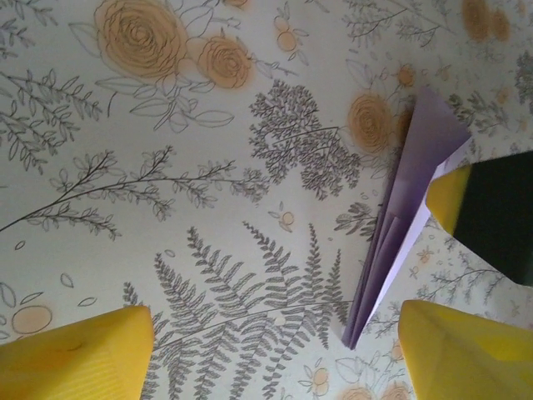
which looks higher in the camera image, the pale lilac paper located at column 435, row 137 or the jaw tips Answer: The pale lilac paper located at column 435, row 137
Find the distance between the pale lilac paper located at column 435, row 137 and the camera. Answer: Around 0.25 m
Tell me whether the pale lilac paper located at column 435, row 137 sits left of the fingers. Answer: Nope
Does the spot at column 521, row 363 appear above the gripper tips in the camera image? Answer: Nope
